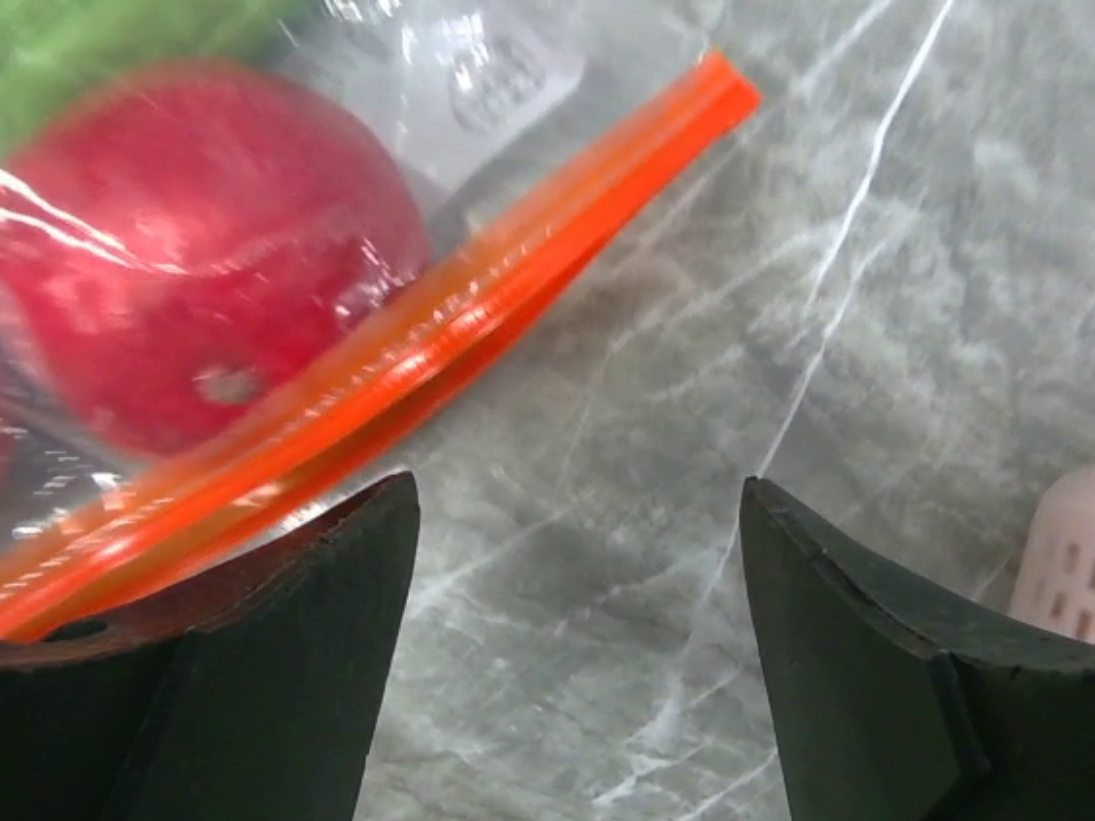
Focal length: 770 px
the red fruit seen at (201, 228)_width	9.5cm
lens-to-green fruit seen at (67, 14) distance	17.4cm
